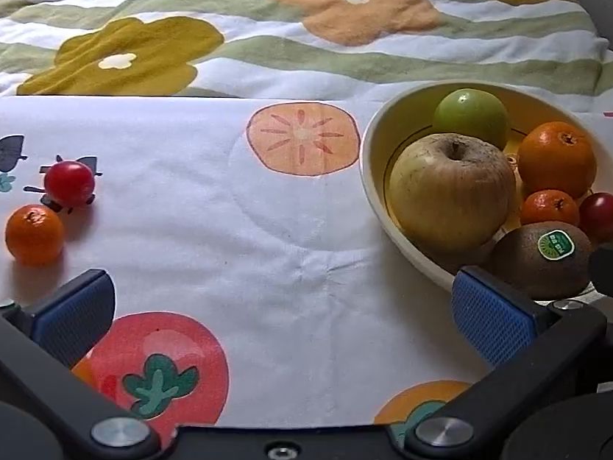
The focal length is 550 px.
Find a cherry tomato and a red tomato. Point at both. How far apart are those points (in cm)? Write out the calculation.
Cherry tomato: pixel (69, 182), depth ≈ 32.3 cm
Red tomato: pixel (159, 361), depth ≈ 26.4 cm
Difference across the image ≈ 11.2 cm
Depth difference = 32.3 - 26.4 = 5.9 cm
Straight-line distance = sqrt(difference across the image^2 + depth difference^2) = sqrt(11.2^2 + 5.9^2) = 12.7 cm
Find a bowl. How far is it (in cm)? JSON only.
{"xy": [400, 122], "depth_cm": 37.6}
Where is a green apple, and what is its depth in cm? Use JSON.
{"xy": [474, 112], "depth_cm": 34.2}
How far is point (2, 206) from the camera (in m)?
0.33
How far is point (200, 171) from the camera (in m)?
0.36
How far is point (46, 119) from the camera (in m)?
0.39
